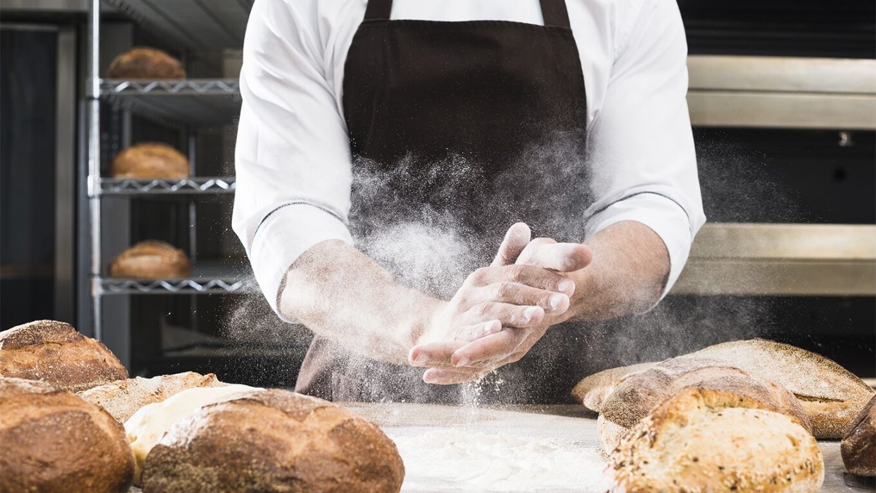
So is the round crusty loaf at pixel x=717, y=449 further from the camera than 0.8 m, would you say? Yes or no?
yes
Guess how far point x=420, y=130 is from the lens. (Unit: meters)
1.78
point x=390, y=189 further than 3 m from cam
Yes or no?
no
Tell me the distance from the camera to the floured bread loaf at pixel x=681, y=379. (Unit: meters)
1.32
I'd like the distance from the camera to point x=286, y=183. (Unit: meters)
1.77
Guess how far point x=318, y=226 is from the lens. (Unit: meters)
1.72
